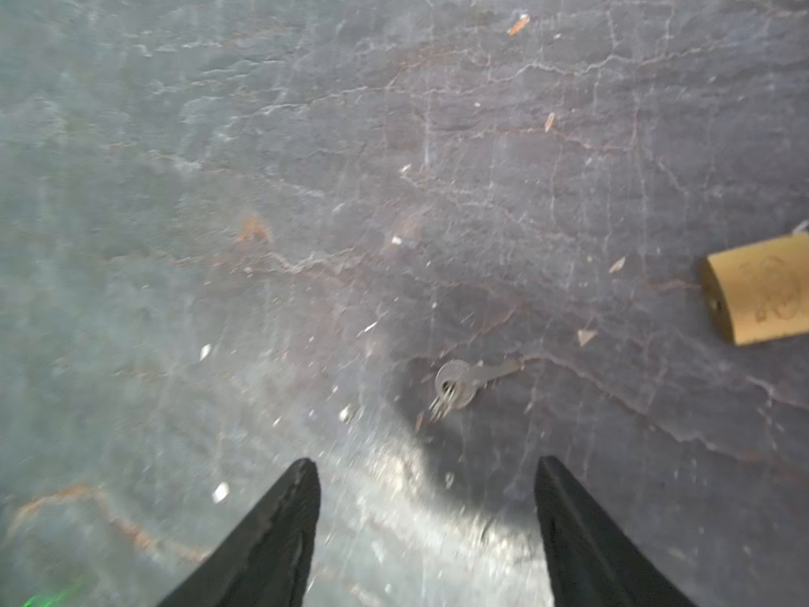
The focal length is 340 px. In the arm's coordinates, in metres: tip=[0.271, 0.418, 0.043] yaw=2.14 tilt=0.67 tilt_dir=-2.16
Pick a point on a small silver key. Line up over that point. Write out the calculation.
Small silver key: pixel (457, 383)
Spot straight below the gripper: (450, 448)
Offset right in the image ≈ 0.003 m
Offset up in the image ≈ 0.022 m
Image right, in the arm's axes = (cos(yaw), sin(yaw)) = (cos(2.14), sin(2.14)) = (-0.539, 0.842)
Image up, in the arm's axes = (-sin(yaw), cos(yaw)) = (-0.842, -0.539)
Move = offset right × image right + offset up × image up = 0.003 × (-0.539, 0.842) + 0.022 × (-0.842, -0.539) = (-0.020, -0.009) m
Goal = tip + move = (0.271, 0.418) + (-0.020, -0.009) = (0.251, 0.409) m
Length of the move = √((-0.020)² + (-0.009)²) = 0.022 m
Lined up to begin with (within 0.02 m)? 0.022 ≥ 0.02, so no
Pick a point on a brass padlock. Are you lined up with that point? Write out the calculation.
Brass padlock: pixel (773, 288)
Spot straight below the gripper: (450, 448)
Offset right in the image ≈ 0.093 m
Offset up in the image ≈ 0.049 m
Image right, in the arm's axes = (cos(yaw), sin(yaw)) = (cos(2.14), sin(2.14)) = (-0.539, 0.842)
Image up, in the arm's axes = (-sin(yaw), cos(yaw)) = (-0.842, -0.539)
Move = offset right × image right + offset up × image up = 0.093 × (-0.539, 0.842) + 0.049 × (-0.842, -0.539) = (-0.091, 0.052) m
Goal = tip + move = (0.271, 0.418) + (-0.091, 0.052) = (0.180, 0.470) m
Length of the move = √((-0.091)² + 0.052²) = 0.105 m
Lined up (within 0.02 m)? 0.105 ≥ 0.02, so no
